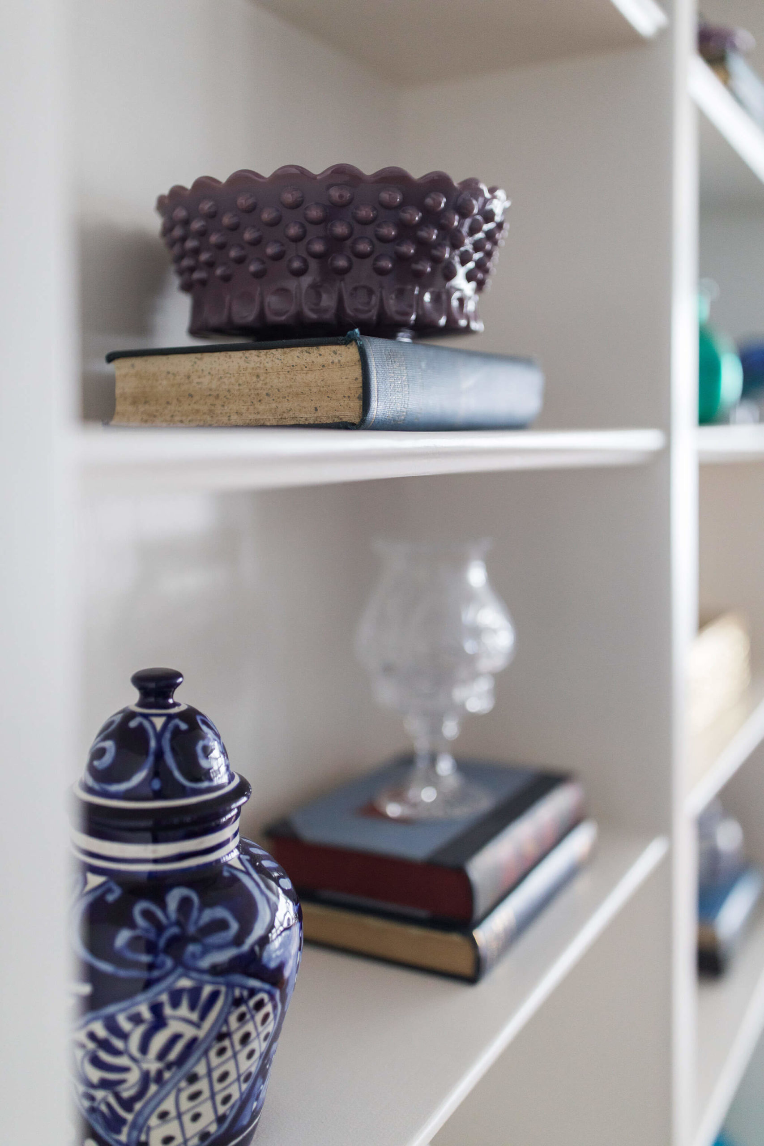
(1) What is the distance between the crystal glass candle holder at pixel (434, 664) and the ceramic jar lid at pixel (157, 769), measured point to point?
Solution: about 40.0 centimeters
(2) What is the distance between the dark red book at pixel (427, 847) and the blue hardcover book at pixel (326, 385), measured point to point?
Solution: about 37.0 centimeters
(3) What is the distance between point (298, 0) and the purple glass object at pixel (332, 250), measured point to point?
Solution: about 28.4 centimeters
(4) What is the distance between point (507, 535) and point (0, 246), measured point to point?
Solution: about 75.5 centimeters
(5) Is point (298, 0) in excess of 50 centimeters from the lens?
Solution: yes
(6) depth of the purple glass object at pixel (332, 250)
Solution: about 87.8 centimeters
